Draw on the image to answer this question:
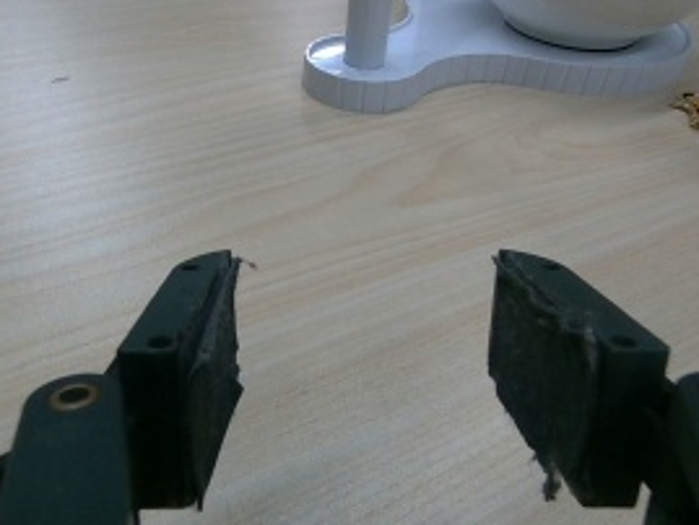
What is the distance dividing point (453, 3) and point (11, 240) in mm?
282

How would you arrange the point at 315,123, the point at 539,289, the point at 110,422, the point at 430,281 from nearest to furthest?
the point at 110,422 → the point at 539,289 → the point at 430,281 → the point at 315,123

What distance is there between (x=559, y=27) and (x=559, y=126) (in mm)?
60

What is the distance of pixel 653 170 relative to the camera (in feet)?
0.796

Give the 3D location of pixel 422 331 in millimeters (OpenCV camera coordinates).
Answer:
(21, 20, 163)

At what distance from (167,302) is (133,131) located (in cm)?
17.2

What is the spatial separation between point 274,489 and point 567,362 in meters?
0.075

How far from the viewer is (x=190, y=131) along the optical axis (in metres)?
0.232

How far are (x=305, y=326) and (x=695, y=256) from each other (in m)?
0.141

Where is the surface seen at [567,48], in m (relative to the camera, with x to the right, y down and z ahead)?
(0.115, -0.114, 0.302)

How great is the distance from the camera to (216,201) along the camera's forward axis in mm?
198

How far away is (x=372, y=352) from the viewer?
6.11 inches

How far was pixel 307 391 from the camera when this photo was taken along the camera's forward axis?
144mm

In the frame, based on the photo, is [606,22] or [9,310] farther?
[606,22]

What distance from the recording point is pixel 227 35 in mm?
315

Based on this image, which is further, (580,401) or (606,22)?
(606,22)

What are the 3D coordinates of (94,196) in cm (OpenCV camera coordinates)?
(-9.0, -2.3, 19.4)

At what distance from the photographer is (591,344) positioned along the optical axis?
7.3cm

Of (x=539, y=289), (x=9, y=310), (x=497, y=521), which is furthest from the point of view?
(x=9, y=310)

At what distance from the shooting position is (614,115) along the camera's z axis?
279 millimetres

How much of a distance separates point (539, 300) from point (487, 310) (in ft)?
0.288

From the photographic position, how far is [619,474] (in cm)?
7.5

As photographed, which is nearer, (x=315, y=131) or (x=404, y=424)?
(x=404, y=424)
